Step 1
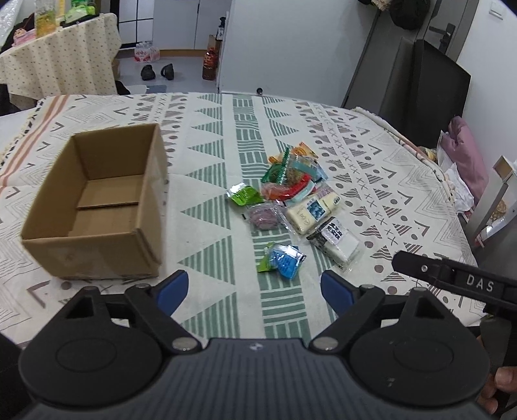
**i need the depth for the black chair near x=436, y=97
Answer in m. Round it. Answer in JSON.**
{"result_m": 0.59}

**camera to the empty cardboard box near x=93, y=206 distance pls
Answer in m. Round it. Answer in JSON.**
{"result_m": 0.31}

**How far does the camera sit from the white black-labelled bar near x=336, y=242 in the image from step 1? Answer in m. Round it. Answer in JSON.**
{"result_m": 0.32}

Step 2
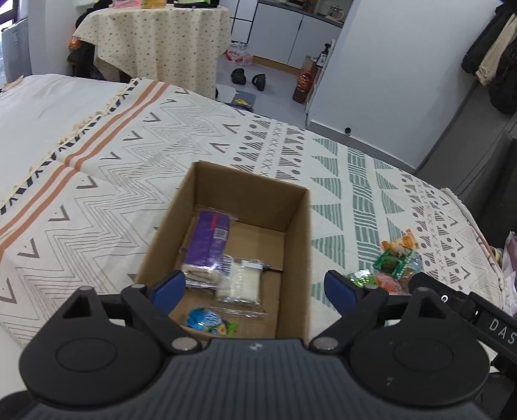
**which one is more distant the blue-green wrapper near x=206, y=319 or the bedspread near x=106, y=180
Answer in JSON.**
{"result": "bedspread"}

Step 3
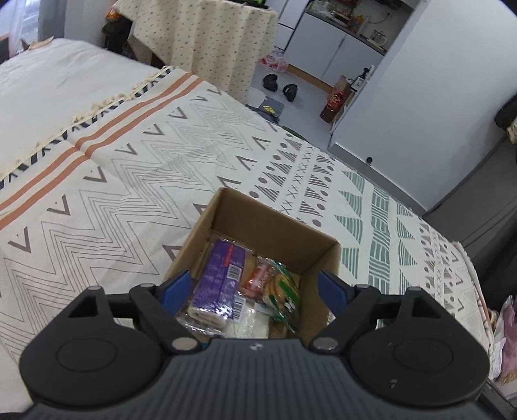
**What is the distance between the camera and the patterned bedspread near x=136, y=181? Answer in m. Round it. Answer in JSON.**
{"result_m": 0.34}

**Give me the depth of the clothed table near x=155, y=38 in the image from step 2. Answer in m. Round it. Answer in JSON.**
{"result_m": 0.55}

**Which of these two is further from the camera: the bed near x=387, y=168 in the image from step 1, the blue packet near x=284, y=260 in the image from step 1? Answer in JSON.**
{"result": "bed"}

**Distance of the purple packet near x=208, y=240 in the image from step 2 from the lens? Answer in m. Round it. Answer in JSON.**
{"result_m": 0.28}

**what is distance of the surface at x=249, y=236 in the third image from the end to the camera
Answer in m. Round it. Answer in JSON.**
{"result_m": 0.34}

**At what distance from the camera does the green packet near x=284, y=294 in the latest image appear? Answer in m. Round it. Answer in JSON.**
{"result_m": 0.26}

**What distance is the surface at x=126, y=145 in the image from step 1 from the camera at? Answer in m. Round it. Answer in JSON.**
{"result_m": 0.32}

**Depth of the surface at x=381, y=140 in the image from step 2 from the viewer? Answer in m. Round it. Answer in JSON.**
{"result_m": 1.48}

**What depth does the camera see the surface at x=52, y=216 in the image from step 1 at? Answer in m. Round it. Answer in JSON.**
{"result_m": 0.23}

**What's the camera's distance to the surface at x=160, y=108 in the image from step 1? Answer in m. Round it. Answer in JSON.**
{"result_m": 0.54}

